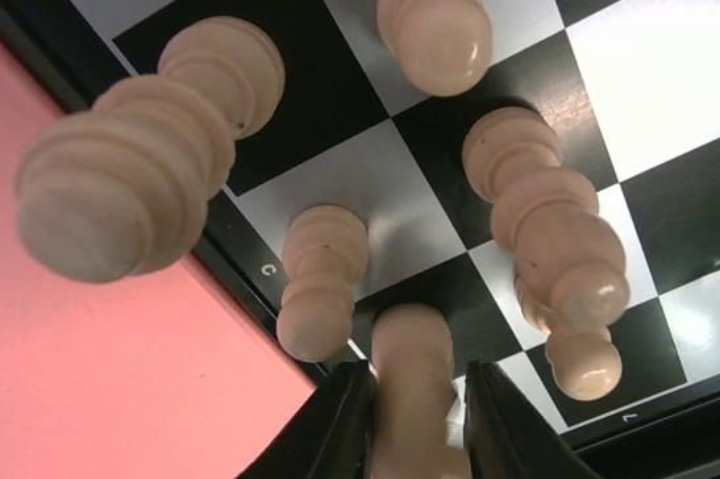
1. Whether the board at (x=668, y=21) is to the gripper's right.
yes
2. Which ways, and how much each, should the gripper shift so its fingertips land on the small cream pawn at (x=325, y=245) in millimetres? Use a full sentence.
The fingertips will meet the small cream pawn at (x=325, y=245) after a gripper-frame move of 16 mm to the left, 28 mm up and 5 mm forward.
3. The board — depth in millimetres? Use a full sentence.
Along the camera's viewing axis, the board is 82 mm out.
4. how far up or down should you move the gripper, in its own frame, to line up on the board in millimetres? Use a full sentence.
The up/down offset of the board from the tool axis, in the gripper frame, is 64 mm up.
